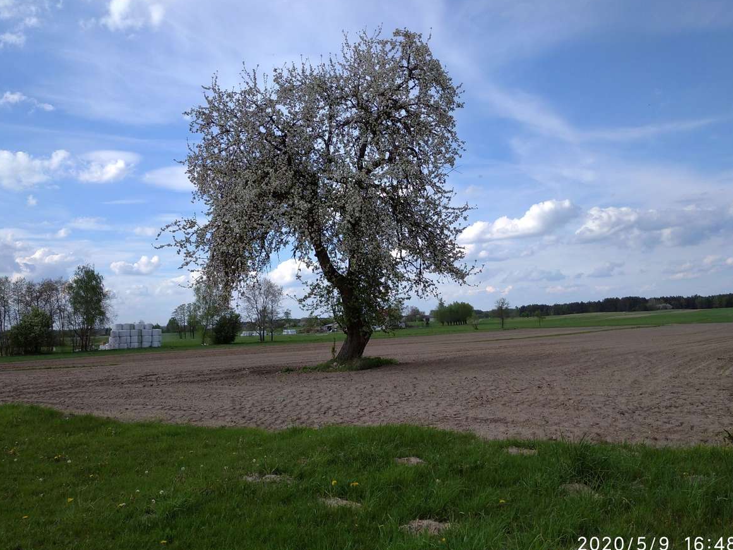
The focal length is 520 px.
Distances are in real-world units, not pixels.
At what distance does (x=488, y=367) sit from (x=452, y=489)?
60.4 feet

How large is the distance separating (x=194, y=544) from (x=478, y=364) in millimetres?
22038

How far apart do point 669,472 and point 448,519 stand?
287 centimetres

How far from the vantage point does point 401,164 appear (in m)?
21.2

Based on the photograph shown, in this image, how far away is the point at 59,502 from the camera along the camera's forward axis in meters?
6.38

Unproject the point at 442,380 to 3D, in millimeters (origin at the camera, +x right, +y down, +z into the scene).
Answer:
(2733, 3775, 18852)

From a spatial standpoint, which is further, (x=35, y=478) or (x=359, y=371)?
(x=359, y=371)

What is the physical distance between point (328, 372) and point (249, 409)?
10.5m

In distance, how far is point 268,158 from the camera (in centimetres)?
2224

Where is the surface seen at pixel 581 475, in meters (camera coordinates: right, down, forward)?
(2.58, 2.40, 6.32)

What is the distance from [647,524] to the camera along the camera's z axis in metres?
4.92

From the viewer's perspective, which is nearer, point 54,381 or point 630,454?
point 630,454

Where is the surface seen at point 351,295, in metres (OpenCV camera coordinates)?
(-0.70, 0.92, 23.62)

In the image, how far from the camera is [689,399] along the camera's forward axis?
13088 mm

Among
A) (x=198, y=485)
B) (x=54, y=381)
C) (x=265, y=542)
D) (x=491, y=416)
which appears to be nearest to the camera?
(x=265, y=542)

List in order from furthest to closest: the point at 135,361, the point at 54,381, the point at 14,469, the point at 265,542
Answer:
the point at 135,361
the point at 54,381
the point at 14,469
the point at 265,542

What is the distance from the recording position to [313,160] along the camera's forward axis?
73.1ft

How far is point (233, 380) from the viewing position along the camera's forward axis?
2196 centimetres

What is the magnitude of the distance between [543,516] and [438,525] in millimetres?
1014

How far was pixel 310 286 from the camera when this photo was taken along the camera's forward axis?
23.7 meters

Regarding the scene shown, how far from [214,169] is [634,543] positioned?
21.0m

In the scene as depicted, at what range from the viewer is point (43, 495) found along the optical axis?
261 inches
